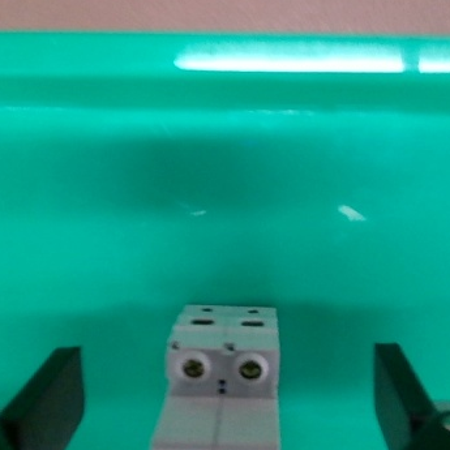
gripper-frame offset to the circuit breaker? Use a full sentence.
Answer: The displacement from the fingertips to the circuit breaker in the end-effector frame is 2 mm left, 11 mm down and 11 mm back.
